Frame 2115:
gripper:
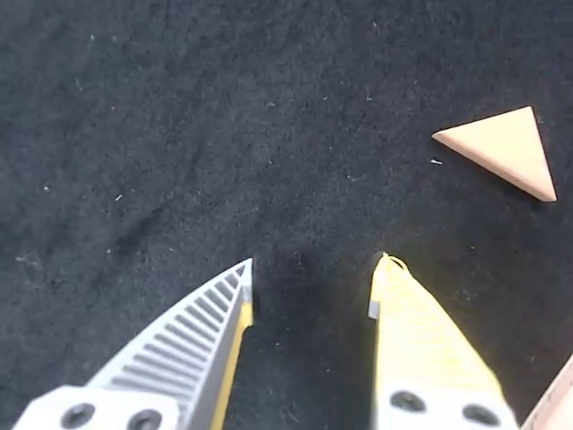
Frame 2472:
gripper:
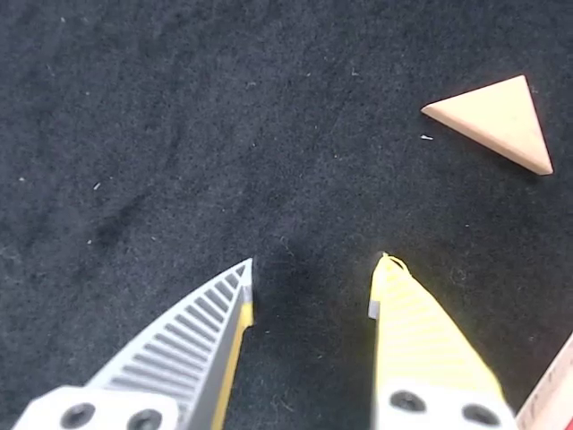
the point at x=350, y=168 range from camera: 6 inches
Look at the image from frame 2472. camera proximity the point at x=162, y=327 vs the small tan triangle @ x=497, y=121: the point at x=162, y=327
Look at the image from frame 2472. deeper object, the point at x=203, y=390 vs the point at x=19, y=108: the point at x=19, y=108
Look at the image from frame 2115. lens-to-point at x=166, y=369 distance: 3 inches
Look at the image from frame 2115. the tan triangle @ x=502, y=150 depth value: 6 inches
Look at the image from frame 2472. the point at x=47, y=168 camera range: 5 inches
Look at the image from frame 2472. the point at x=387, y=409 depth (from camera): 3 inches
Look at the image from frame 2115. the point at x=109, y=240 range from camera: 6 inches
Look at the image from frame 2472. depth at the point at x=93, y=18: 5 inches
